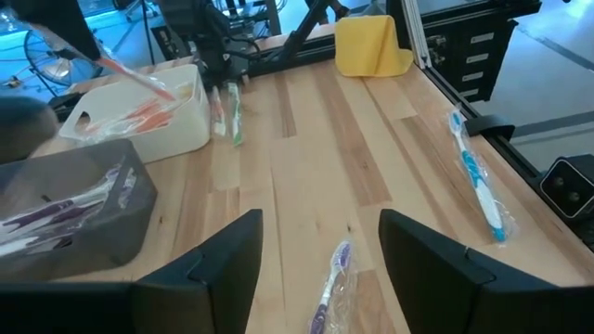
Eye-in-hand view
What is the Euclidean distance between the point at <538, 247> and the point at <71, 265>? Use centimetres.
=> About 47.3 centimetres.
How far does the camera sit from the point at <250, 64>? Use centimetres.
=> Roughly 59.6 centimetres.
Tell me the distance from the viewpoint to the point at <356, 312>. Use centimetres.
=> Close to 26.1 centimetres.
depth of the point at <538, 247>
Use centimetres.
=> 27.1 centimetres from the camera.
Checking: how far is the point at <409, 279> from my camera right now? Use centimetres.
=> 8.4 centimetres or so.
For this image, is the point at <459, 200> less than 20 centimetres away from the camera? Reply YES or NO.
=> NO
